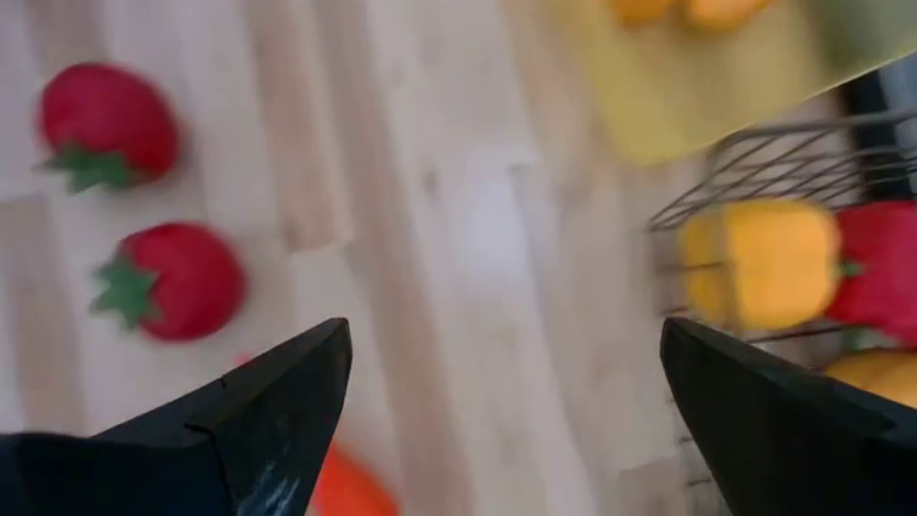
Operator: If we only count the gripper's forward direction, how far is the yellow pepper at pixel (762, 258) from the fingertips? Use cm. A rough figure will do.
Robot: 14 centimeters
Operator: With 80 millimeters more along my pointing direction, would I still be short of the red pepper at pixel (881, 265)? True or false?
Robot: true
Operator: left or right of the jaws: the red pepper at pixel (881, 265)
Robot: right
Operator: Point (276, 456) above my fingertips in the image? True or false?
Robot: false
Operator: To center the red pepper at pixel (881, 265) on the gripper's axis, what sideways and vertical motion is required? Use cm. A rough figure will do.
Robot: 22 centimeters right; 4 centimeters down
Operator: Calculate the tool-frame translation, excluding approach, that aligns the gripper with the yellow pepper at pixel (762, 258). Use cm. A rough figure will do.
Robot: 15 centimeters right; 3 centimeters down
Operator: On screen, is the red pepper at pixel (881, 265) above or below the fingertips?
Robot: above
